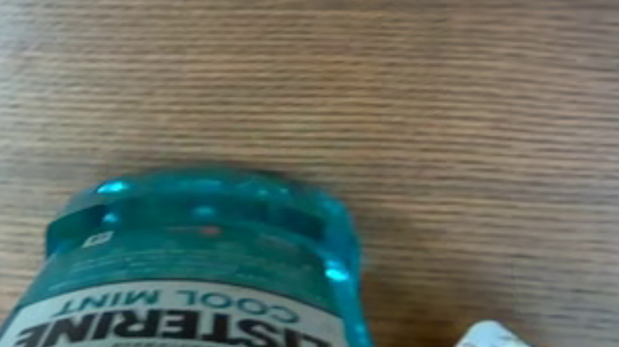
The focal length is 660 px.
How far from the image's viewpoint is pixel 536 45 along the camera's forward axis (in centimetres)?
18.5

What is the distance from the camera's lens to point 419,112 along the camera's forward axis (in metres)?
0.186

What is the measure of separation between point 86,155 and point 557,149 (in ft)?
0.418

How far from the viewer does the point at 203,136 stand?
0.181 m

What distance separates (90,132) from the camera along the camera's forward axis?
0.178 m

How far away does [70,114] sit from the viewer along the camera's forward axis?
0.578ft

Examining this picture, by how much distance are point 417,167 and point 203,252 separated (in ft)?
0.302

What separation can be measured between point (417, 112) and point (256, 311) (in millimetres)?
106

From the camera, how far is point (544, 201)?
19.4 cm

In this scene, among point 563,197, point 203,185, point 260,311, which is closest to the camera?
point 260,311

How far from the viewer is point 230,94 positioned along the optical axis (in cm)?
17.9

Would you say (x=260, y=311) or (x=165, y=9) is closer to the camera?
(x=260, y=311)

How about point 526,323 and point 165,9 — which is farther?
point 526,323

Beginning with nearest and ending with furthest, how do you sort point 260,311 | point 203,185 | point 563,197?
point 260,311
point 203,185
point 563,197

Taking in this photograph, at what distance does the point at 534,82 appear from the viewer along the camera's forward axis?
187 millimetres

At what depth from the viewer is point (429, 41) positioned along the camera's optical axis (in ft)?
0.596

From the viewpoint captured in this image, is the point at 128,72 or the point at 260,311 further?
the point at 128,72

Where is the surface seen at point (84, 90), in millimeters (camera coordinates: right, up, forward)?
(-62, 23, 175)

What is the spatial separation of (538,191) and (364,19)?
0.219 feet

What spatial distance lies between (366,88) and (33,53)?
9.0cm

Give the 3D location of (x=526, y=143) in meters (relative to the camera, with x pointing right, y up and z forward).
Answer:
(0.056, 0.007, 0.190)

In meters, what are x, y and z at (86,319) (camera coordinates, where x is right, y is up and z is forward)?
(-0.030, -0.019, 0.083)
